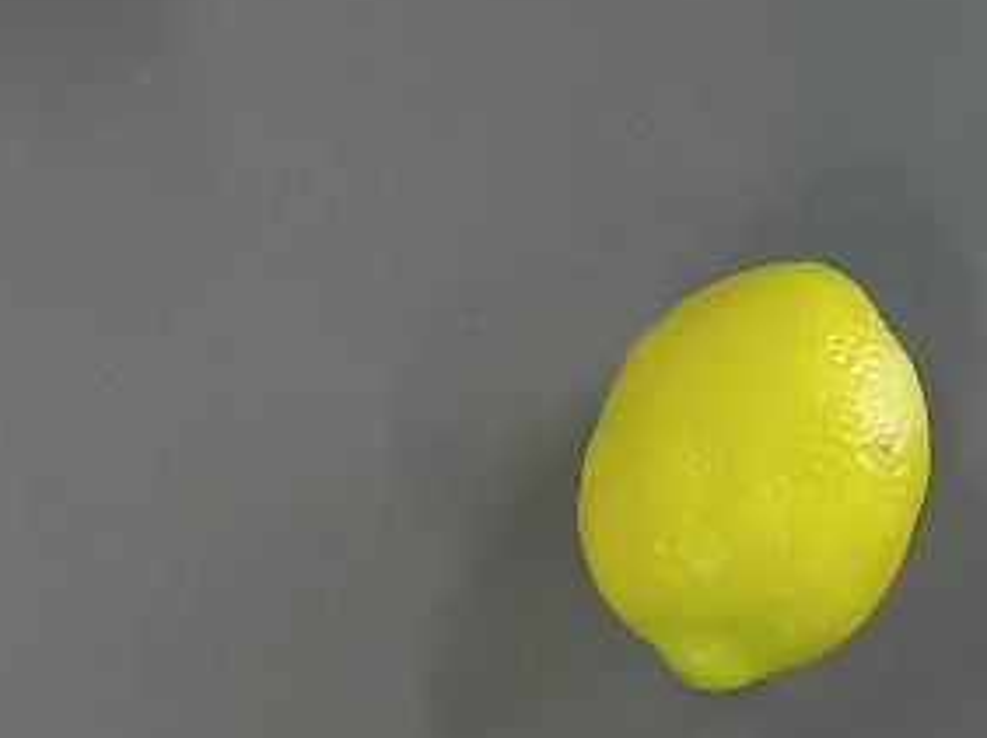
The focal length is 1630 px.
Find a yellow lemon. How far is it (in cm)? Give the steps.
Pixel: (754, 477)
Edges: (617, 613), (894, 336)
Size in the image = √((894 - 617)² + (613 - 336)²) = 392 px
Physical size ≈ 7.9 cm
Depth = focal length · physical size / size in the image = 1630 · 7.9 / 392 = 32.8 cm
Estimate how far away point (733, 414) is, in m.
0.32
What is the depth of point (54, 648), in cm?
36.0
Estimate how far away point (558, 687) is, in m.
0.36
